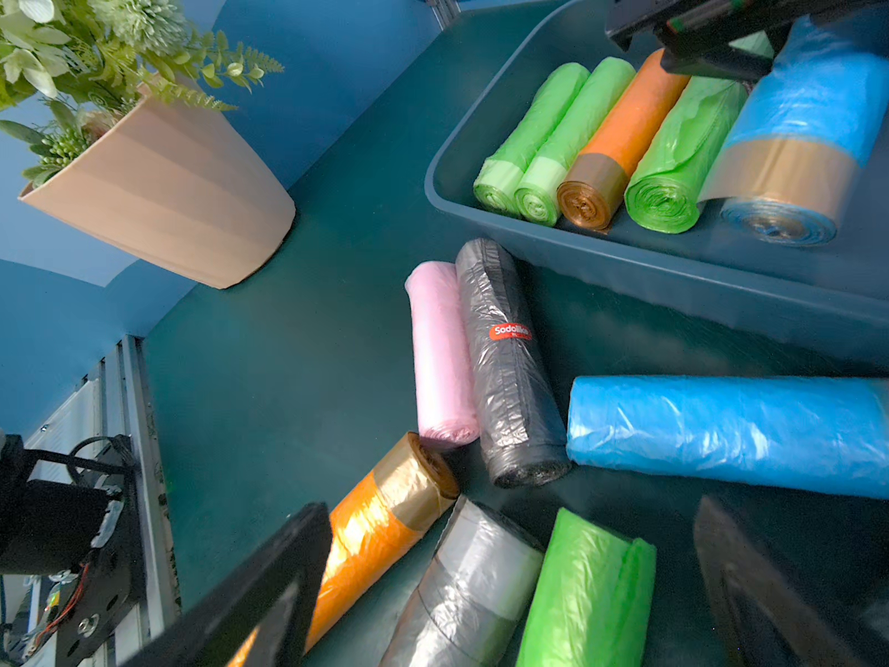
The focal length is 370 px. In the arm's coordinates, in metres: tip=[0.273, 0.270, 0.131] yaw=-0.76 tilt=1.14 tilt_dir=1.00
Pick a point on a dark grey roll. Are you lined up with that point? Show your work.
Dark grey roll: pixel (524, 436)
Where the gripper would land, going straight down: (582, 568)
Error right in the image ≈ -0.021 m
Error up in the image ≈ 0.053 m
Image right, in the arm's axes = (cos(yaw), sin(yaw)) = (cos(-0.76), sin(-0.76)) = (0.725, -0.689)
Image up, in the arm's axes = (-sin(yaw), cos(yaw)) = (0.689, 0.725)
Move = error right × image right + error up × image up = -0.021 × (0.725, -0.689) + 0.053 × (0.689, 0.725) = (0.021, 0.053) m
Target = tip + move = (0.273, 0.270) + (0.021, 0.053) = (0.294, 0.323) m
Length of the move = √(0.021² + 0.053²) = 0.057 m
Lined up (within 0.02 m)? 0.057 ≥ 0.02, so no
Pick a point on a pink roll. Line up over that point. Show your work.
Pink roll: pixel (447, 418)
Where the gripper would land, going straight down: (582, 568)
Error right in the image ≈ -0.073 m
Error up in the image ≈ 0.074 m
Image right, in the arm's axes = (cos(yaw), sin(yaw)) = (cos(-0.76), sin(-0.76)) = (0.725, -0.689)
Image up, in the arm's axes = (-sin(yaw), cos(yaw)) = (0.689, 0.725)
Move = error right × image right + error up × image up = -0.073 × (0.725, -0.689) + 0.074 × (0.689, 0.725) = (-0.002, 0.104) m
Target = tip + move = (0.273, 0.270) + (-0.002, 0.104) = (0.271, 0.374) m
Length of the move = √((-0.002)² + 0.104²) = 0.104 m
Lined up already (within 0.02 m)? 0.104 ≥ 0.02, so no
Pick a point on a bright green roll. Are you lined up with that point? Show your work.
Bright green roll: pixel (606, 84)
Where the gripper would land, going straight down: (582, 568)
Error right in the image ≈ 0.063 m
Error up in the image ≈ 0.318 m
Image right, in the arm's axes = (cos(yaw), sin(yaw)) = (cos(-0.76), sin(-0.76)) = (0.725, -0.689)
Image up, in the arm's axes = (-sin(yaw), cos(yaw)) = (0.689, 0.725)
Move = error right × image right + error up × image up = 0.063 × (0.725, -0.689) + 0.318 × (0.689, 0.725) = (0.265, 0.187) m
Target = tip + move = (0.273, 0.270) + (0.265, 0.187) = (0.538, 0.457) m
Length of the move = √(0.265² + 0.187²) = 0.324 m
Lined up (within 0.02 m)? 0.324 ≥ 0.02, so no
